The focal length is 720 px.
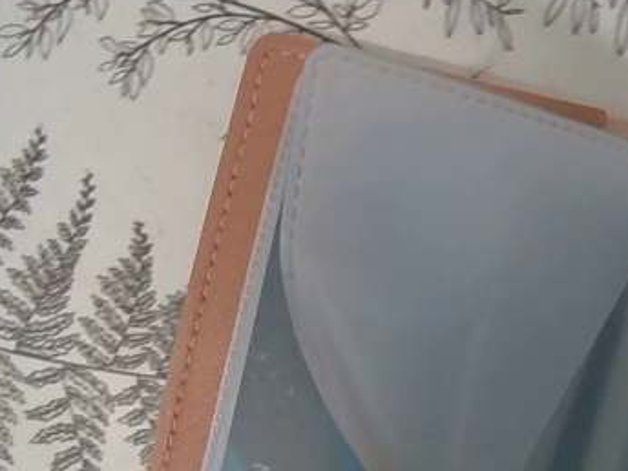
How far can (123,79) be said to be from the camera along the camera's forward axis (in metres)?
0.134

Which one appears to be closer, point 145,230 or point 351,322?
point 351,322

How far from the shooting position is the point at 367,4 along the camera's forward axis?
0.393ft

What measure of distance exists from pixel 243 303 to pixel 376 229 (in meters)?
0.029

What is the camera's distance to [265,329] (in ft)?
0.396

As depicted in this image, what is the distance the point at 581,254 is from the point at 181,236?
6.9cm

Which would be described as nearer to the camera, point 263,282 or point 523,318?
point 523,318

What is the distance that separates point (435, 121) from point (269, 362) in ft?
0.156

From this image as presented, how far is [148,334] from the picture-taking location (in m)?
0.133

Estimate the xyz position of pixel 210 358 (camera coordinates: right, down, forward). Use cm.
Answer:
(-1.7, 2.1, 12.7)

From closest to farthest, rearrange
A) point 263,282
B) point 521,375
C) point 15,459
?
point 521,375, point 263,282, point 15,459

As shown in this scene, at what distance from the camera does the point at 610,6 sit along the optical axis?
10.8 centimetres

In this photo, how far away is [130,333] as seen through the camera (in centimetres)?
13.4

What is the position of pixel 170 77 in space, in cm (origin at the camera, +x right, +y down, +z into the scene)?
(-2.4, -2.7, 13.1)

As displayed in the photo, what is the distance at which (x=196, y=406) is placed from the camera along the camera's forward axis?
0.422 feet

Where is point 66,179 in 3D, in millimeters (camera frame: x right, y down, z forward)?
(-44, -10, 138)

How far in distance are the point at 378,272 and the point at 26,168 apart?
0.071m

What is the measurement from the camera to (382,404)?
0.351ft

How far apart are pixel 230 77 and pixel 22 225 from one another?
0.048m

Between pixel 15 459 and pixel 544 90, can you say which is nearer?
pixel 544 90

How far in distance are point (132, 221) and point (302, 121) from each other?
37mm

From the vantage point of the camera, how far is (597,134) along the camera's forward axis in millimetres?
103

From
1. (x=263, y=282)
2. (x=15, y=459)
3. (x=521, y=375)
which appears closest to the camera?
(x=521, y=375)
